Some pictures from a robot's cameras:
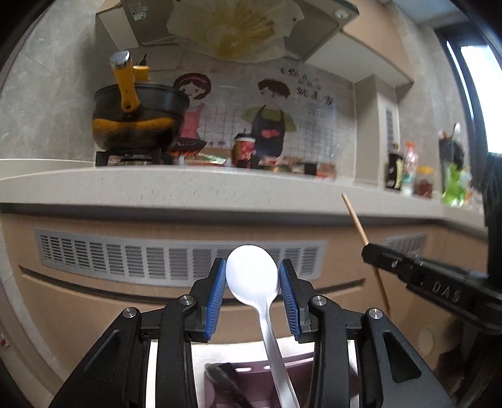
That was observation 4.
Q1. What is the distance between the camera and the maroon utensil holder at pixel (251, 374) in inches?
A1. approximately 6.8 inches

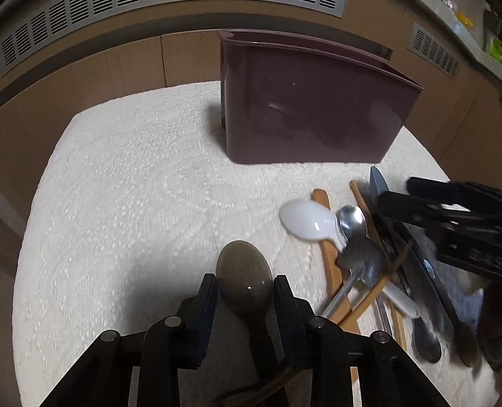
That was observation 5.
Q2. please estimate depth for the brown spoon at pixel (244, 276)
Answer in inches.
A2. approximately 4.5 inches

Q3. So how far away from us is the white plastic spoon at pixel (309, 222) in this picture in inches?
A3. approximately 6.0 inches

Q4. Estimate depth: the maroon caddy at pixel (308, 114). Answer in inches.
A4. approximately 6.1 inches

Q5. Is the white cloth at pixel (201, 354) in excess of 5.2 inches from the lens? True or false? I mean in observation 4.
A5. true

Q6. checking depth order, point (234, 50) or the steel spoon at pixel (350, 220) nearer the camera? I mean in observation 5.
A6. point (234, 50)

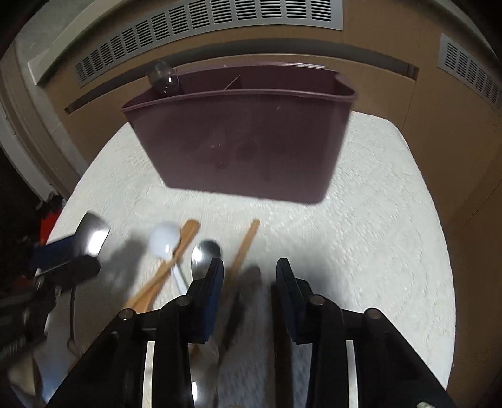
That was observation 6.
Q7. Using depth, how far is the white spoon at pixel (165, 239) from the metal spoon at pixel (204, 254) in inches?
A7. approximately 1.7 inches

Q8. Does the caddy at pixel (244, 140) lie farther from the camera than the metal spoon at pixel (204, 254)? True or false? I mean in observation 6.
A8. false

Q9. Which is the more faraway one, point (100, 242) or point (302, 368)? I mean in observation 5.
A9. point (100, 242)

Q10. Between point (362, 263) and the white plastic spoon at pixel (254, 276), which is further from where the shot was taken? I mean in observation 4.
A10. point (362, 263)

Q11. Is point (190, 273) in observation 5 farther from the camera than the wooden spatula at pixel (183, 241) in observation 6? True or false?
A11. false

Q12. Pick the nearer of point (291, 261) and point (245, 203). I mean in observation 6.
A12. point (291, 261)

